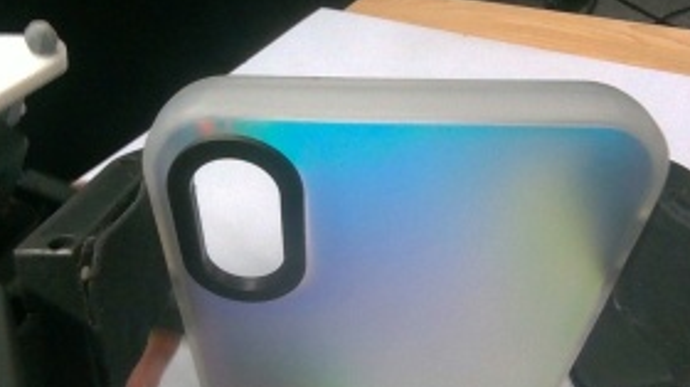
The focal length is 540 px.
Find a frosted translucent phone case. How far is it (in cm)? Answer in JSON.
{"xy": [469, 188], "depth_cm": 7.0}
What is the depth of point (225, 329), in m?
0.084
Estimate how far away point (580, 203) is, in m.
0.071
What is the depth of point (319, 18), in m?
0.620
